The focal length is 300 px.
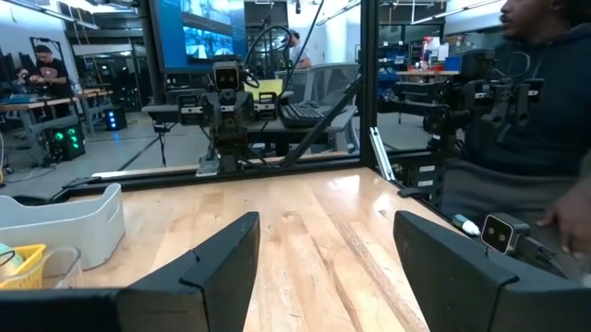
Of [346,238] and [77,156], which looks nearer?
[346,238]

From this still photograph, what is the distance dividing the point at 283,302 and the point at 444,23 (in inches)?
205.36

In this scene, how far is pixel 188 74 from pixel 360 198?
2.852ft

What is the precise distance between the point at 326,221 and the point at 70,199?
57.0 cm

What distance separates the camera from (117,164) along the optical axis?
3536 mm

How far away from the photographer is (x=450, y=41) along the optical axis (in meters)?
4.43

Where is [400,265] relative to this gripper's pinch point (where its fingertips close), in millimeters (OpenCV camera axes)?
(127, 110, 289)

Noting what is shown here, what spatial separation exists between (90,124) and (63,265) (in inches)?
209.25

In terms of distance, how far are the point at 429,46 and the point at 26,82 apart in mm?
5628

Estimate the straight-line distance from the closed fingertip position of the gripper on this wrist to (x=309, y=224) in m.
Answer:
0.41

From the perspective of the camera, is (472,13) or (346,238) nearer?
(346,238)

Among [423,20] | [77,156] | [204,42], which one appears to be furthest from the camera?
[423,20]

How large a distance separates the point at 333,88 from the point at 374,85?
121.1 cm

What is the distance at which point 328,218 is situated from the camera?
537mm

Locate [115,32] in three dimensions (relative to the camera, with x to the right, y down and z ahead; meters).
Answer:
(-2.743, -2.055, 4.457)

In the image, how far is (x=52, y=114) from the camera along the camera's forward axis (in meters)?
3.98

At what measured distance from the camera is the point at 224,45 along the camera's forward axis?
1345mm

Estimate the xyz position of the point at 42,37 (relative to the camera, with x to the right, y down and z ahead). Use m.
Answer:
(-3.466, -1.784, 4.008)

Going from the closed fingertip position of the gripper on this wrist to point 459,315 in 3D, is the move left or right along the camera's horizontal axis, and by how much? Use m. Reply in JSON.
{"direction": "right", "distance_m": 0.028}

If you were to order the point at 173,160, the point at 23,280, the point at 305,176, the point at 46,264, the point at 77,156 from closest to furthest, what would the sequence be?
the point at 23,280 < the point at 46,264 < the point at 305,176 < the point at 173,160 < the point at 77,156

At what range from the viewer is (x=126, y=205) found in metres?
0.62

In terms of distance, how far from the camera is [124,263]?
428mm

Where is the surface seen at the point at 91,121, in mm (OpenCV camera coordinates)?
(-3309, -766, 4755)

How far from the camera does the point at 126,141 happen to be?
4692mm

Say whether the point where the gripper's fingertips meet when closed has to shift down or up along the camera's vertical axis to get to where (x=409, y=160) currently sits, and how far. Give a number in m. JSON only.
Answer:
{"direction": "up", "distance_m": 0.041}

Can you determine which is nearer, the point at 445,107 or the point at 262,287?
the point at 262,287

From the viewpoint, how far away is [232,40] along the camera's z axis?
4.616 ft
